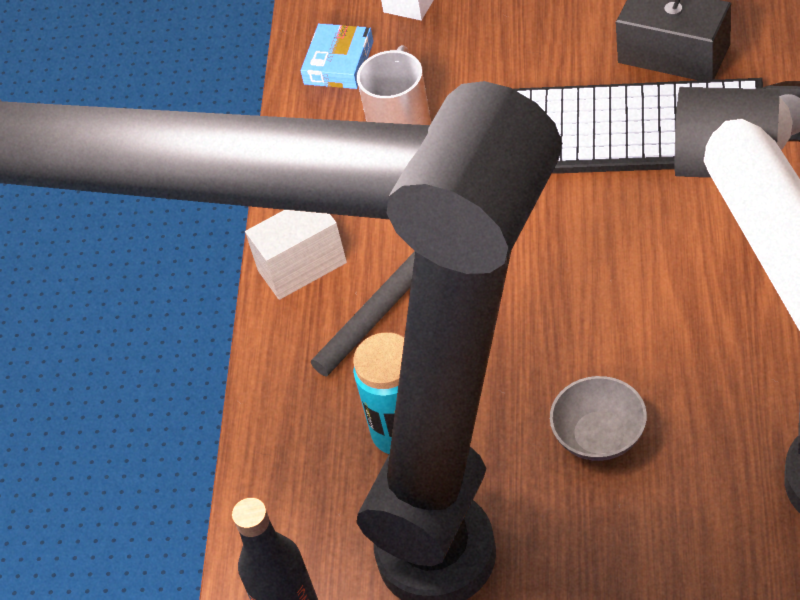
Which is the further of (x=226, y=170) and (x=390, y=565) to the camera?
(x=390, y=565)

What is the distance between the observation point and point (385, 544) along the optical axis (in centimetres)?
164.5

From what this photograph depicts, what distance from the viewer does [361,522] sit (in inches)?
64.15

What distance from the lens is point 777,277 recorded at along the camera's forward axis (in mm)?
1466

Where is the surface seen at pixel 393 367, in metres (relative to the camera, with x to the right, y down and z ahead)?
(-0.006, 0.067, 1.714)

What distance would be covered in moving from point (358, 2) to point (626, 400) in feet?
2.372

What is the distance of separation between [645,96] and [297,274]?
47.1 cm

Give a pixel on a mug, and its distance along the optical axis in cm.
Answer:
(391, 82), 208.0 cm

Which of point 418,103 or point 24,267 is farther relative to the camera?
point 24,267

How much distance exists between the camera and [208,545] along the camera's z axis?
178.3cm

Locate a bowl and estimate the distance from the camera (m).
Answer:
(598, 417), 1.807 m

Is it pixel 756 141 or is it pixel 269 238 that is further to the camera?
pixel 269 238

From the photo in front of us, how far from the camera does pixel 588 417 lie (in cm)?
180.8

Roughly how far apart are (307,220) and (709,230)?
45.1 cm

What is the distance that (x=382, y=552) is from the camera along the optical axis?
1.710 m

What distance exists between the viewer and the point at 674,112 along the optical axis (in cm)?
203.4

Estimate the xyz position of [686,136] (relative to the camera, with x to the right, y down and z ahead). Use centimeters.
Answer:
(26.8, -15.3, 162.2)

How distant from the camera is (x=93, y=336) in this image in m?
2.889

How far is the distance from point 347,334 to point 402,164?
0.704 meters
